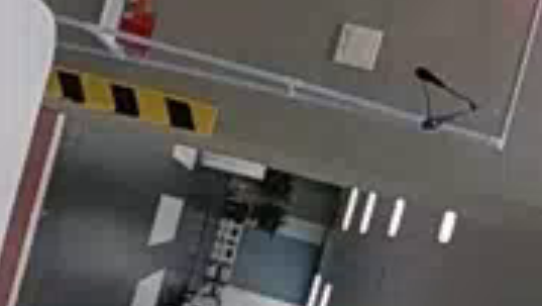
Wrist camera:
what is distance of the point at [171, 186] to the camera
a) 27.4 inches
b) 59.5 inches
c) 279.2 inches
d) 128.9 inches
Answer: c
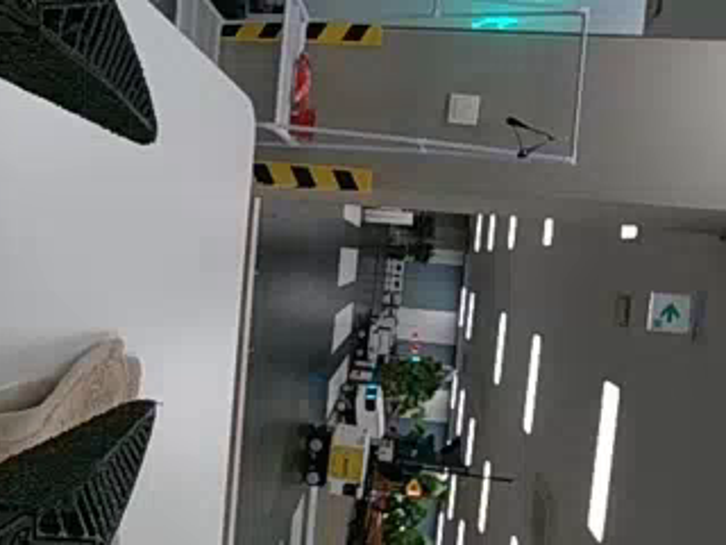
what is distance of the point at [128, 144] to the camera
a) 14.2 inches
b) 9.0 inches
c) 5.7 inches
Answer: a
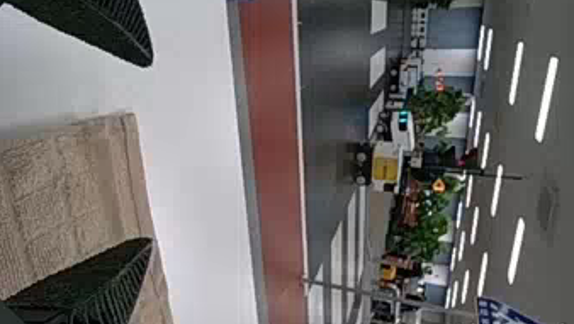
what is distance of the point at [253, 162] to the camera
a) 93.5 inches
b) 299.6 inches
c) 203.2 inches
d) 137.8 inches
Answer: a
